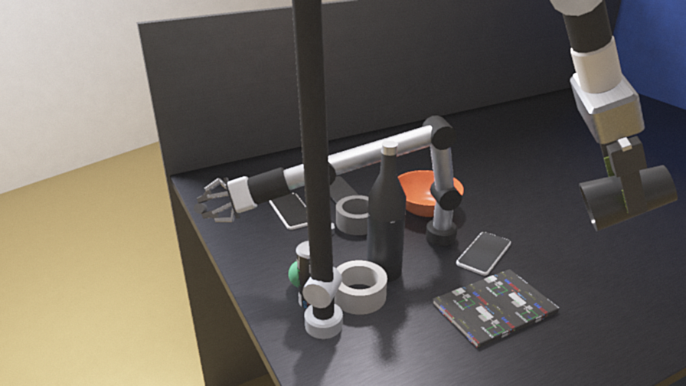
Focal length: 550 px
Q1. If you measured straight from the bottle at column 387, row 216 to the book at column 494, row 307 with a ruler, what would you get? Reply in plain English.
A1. Roughly 274mm in a straight line.

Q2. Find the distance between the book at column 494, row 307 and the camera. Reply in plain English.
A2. Estimated at 1066mm.

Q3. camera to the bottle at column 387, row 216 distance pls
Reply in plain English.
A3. It's roughly 1068mm from the lens.

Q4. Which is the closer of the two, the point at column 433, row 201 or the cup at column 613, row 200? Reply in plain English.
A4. The cup at column 613, row 200, I think.

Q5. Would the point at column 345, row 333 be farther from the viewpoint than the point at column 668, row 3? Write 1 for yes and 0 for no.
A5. 0

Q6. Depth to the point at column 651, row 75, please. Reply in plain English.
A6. 2071mm, roughly.

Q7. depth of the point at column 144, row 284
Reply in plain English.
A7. Maybe 2584mm.

